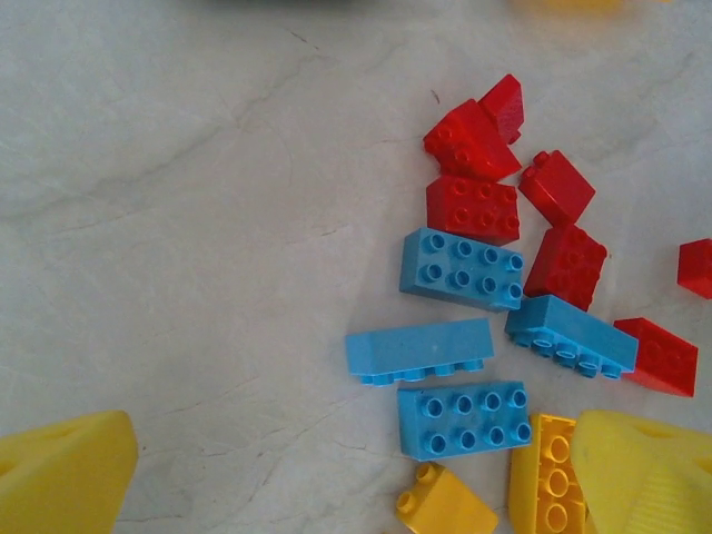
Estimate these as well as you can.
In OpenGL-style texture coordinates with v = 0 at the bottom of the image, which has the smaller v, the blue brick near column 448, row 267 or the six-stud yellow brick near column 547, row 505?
the six-stud yellow brick
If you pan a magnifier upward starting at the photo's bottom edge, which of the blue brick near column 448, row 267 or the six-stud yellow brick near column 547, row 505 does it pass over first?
the six-stud yellow brick
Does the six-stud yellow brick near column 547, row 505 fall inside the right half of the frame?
yes
